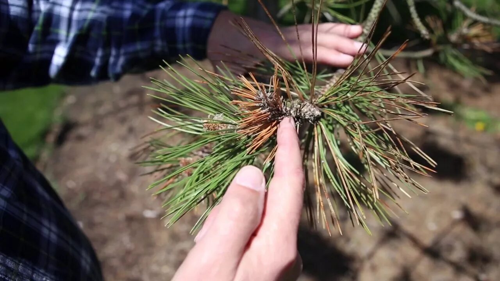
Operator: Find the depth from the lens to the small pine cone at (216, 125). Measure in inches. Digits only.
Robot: 15.8
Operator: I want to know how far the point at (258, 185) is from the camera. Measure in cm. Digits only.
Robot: 34.5
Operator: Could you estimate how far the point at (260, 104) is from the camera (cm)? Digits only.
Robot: 37.8
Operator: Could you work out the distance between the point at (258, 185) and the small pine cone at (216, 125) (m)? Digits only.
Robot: 0.077
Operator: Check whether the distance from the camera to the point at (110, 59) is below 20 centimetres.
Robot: No.
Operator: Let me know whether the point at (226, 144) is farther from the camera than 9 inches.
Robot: Yes.
